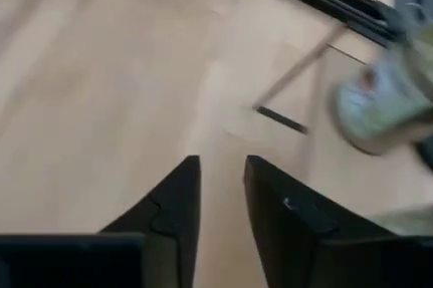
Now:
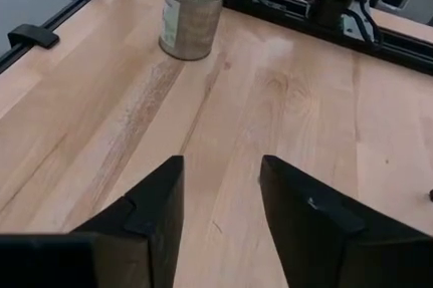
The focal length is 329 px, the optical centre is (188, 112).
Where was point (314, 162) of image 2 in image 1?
[168, 76]
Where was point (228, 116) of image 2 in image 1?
[98, 31]
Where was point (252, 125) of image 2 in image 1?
[119, 41]
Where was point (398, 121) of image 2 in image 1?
[256, 44]
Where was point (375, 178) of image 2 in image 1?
[217, 91]
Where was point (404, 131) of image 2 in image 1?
[258, 53]
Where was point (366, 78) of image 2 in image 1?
[243, 1]
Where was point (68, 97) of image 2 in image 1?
out of view
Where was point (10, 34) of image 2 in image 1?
out of view
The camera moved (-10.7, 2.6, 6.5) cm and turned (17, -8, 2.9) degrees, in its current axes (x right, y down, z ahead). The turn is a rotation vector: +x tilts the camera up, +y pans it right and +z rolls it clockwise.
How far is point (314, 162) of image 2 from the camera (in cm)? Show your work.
Same point in image 1: (168, 76)
Lens distortion: small
Corrected for the turn = (168, 76) rotated by (-17, 8, -2.9) degrees = (215, 175)
Disparity in x = 215 - 314 = -99 px
Pixels from centre = 215 - 188 = 27 px
Depth = (focal length · move right - pixels from centre · move ahead) / disparity = (329 · (-10.7) - 27 · 6.5) / (-99) = (-3520.3 - 175.5) / (-99) = -3695.8 / (-99) = 37.3 cm
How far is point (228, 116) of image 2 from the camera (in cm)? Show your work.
Same point in image 1: (98, 31)
Lens distortion: small
Corrected for the turn = (98, 31) rotated by (-17, 8, -2.9) degrees = (146, 134)
Disparity in x = 146 - 228 = -82 px
Pixels from centre = 146 - 188 = -42 px
Depth = (focal length · move right - pixels from centre · move ahead) / disparity = (329 · (-10.7) - (-42) · 6.5) / (-82) = (-3520.3 - (-273)) / (-82) = -3247.3 / (-82) = 39.6 cm
